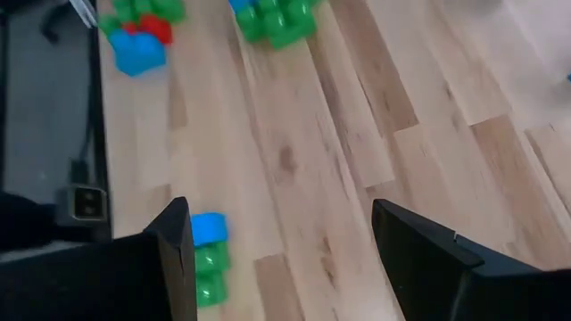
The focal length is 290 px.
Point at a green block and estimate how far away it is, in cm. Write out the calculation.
Pixel: (211, 254)
Endpoints: (210, 244), (213, 272)
Size in the image = √((213 − 210)² + (272 − 244)²) = 28 px
Physical size ≈ 2.8 cm
Depth = focal length × physical size ÷ size in the image = 290 × 2.8 ÷ 28 = 29.0 cm
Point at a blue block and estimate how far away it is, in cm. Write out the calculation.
Pixel: (139, 49)
Endpoints: (115, 55), (161, 42)
Size in the image = √((161 − 115)² + (55 − 42)²) = 48 px
Physical size ≈ 6.2 cm
Depth = focal length × physical size ÷ size in the image = 290 × 6.2 ÷ 48 = 37.5 cm
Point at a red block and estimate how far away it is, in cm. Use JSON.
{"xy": [153, 25], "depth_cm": 40.2}
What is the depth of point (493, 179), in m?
0.284
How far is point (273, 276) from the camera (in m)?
0.315
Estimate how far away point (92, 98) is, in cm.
44.1
